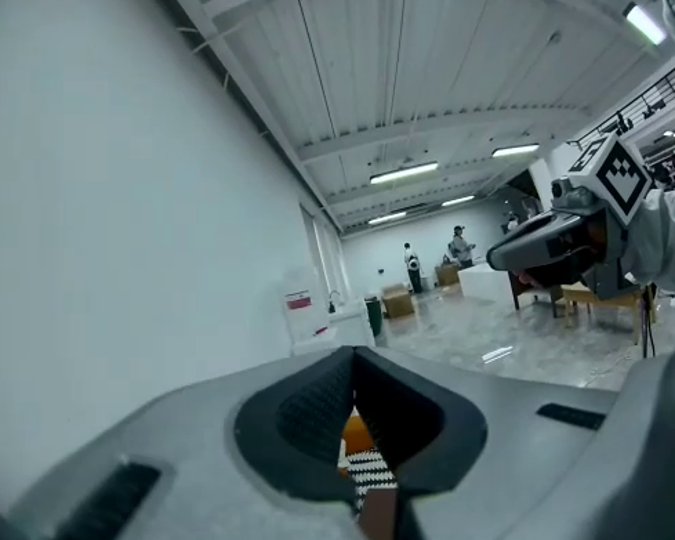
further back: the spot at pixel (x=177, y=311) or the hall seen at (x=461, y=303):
the hall seen at (x=461, y=303)
